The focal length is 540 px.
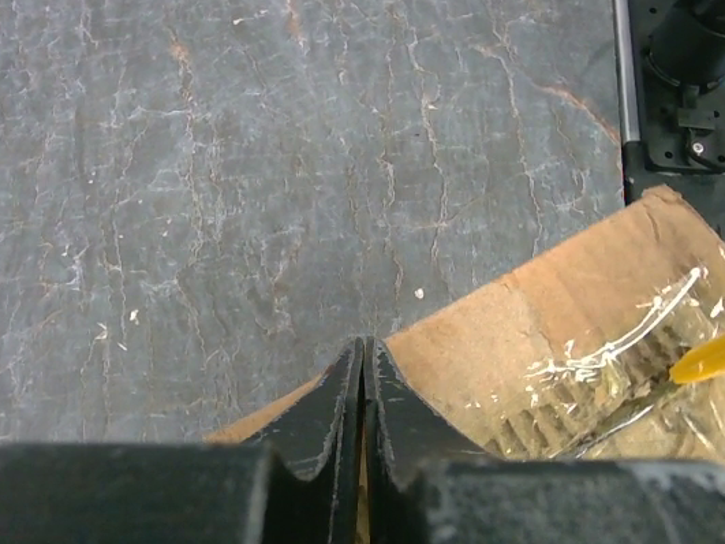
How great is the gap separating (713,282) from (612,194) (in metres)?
0.278

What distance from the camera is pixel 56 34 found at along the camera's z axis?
0.467m

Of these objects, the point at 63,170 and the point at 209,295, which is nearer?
the point at 209,295

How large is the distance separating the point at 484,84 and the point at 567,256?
32.3cm

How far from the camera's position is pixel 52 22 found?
1.547ft

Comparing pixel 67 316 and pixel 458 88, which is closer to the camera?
pixel 67 316

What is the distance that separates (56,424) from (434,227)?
0.296 meters

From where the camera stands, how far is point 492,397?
14.6 centimetres

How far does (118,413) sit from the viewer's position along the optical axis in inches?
14.07

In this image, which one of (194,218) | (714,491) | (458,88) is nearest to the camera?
(714,491)

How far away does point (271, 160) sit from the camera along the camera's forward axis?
42.1cm

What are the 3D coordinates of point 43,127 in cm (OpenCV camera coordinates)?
(-25.8, -11.6, 43.5)

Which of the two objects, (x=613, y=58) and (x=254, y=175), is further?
(x=613, y=58)

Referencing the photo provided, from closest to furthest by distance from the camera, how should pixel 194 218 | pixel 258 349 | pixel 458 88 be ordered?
pixel 258 349, pixel 194 218, pixel 458 88

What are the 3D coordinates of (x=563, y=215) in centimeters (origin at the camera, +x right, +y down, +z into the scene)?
(15.1, -4.2, 40.2)

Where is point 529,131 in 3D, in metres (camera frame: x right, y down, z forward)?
(0.132, -0.111, 0.427)

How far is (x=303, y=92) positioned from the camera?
44.2 cm

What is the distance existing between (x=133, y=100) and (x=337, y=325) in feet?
0.840

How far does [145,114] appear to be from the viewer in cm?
43.7

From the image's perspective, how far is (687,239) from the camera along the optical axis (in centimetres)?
15.5

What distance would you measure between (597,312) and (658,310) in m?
0.017

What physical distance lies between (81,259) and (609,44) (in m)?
0.461

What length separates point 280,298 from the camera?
0.383 metres
